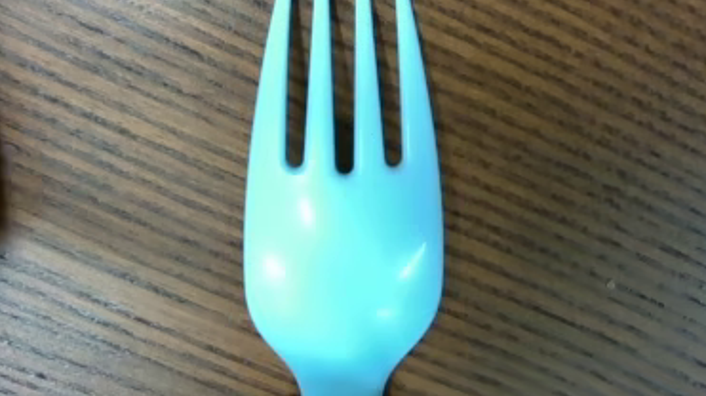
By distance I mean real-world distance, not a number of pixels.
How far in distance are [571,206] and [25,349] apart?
86mm

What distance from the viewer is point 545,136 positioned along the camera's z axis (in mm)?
87

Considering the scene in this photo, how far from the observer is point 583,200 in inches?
3.50

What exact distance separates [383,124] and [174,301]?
0.041 m

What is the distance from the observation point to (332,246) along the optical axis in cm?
7.8

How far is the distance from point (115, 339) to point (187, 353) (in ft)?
0.037

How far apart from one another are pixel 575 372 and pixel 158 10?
0.266 feet

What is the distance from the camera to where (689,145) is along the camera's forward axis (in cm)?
8.7

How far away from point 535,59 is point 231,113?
0.042 meters

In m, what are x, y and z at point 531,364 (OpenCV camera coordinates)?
(0.028, 0.026, 0.095)

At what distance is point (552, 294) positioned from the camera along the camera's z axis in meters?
0.092

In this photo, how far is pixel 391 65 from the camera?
83 mm

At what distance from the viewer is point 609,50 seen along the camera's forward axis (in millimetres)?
84

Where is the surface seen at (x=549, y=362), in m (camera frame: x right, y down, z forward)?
(0.030, 0.026, 0.095)

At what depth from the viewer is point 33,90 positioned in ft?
0.278

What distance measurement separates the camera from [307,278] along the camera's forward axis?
79 millimetres

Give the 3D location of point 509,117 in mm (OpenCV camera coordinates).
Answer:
(22, -11, 86)
